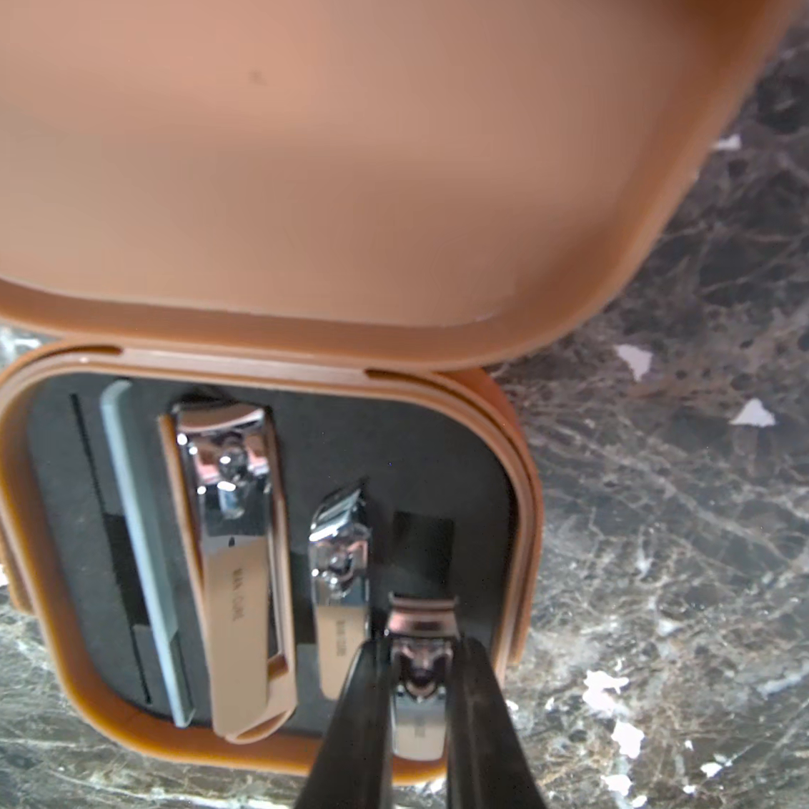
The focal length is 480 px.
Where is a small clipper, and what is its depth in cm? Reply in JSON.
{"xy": [338, 539], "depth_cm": 9.5}
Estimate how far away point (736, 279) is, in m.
0.09
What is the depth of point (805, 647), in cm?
12.4
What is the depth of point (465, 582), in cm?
9.9
